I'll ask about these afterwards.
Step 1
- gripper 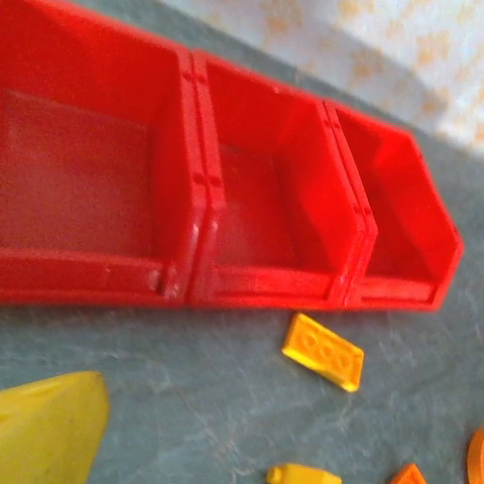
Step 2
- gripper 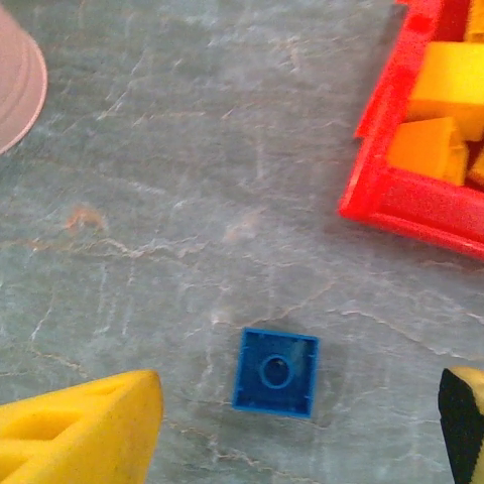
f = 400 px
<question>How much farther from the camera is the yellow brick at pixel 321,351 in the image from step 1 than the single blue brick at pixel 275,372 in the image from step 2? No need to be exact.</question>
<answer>5 inches</answer>
